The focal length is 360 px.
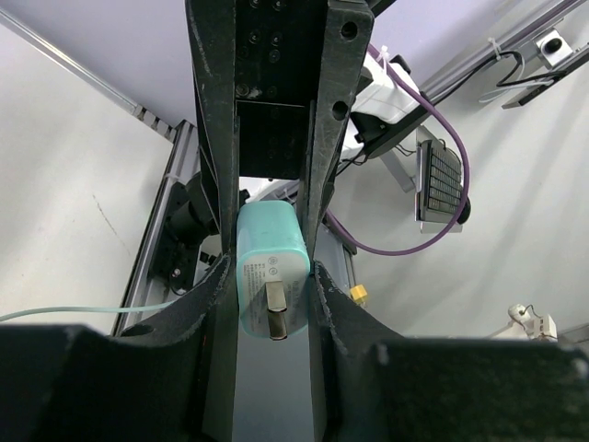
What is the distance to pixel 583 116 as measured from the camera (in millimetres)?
894

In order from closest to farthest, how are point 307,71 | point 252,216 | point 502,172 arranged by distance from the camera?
point 252,216 < point 307,71 < point 502,172

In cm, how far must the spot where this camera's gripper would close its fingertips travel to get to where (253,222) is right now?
2.1

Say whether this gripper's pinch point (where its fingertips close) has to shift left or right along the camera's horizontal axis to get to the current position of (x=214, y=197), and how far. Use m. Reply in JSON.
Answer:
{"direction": "left", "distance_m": 0.036}

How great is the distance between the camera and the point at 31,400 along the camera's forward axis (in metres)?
0.031

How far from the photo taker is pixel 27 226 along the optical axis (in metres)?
0.418

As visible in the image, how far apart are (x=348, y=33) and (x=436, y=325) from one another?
1.658m

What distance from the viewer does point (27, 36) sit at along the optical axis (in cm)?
56.9

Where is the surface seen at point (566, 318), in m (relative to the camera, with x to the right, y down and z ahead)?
(1.219, 0.422, 1.588)

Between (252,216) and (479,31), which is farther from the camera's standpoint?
(479,31)

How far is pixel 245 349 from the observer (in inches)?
22.51

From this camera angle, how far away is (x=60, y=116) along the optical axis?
0.531 m

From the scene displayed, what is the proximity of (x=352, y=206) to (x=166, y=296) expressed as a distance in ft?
2.260

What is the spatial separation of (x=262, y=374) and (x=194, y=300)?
1.725 ft

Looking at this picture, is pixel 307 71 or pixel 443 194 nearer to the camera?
pixel 307 71

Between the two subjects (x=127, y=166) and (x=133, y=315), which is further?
(x=127, y=166)

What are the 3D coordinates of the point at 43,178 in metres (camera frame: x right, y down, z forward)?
(-0.324, -0.059, 0.463)

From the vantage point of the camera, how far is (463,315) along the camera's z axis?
1544 mm

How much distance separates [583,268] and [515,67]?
1061 millimetres

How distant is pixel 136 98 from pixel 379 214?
0.733m

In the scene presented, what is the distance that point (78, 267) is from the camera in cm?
44.1

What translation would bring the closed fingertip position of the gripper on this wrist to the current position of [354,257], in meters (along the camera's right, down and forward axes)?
(0.222, 0.101, 1.115)

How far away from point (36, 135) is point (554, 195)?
4.217 feet

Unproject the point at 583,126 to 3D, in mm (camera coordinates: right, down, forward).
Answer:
(744, -248, 915)

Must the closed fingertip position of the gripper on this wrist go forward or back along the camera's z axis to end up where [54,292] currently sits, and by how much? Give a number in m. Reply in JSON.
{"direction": "forward", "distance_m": 0.257}

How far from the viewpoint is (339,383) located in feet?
0.189

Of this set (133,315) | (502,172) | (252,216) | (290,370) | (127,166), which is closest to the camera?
(252,216)
